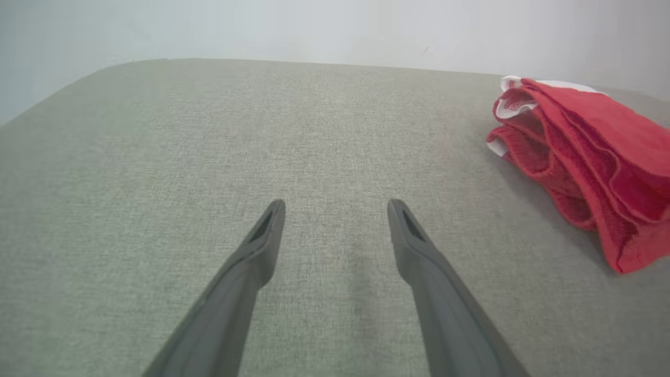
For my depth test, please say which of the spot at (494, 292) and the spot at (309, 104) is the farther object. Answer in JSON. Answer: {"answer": "spot at (309, 104)"}
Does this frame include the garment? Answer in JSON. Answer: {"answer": true}
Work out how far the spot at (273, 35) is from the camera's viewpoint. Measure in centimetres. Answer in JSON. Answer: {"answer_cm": 52}
